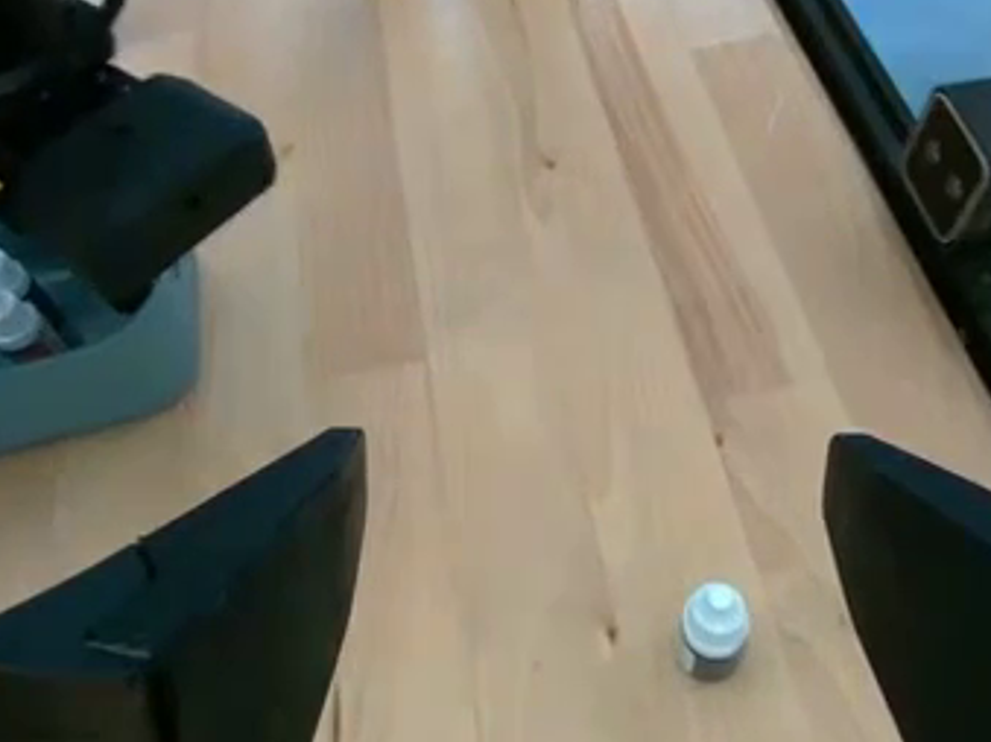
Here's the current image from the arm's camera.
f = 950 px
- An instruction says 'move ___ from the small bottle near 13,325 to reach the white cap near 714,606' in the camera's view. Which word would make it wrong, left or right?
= left
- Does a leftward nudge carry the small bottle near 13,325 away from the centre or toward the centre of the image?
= away from the centre
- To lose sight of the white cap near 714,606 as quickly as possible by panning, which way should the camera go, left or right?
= left
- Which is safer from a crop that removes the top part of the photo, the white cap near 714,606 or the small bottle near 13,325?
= the white cap
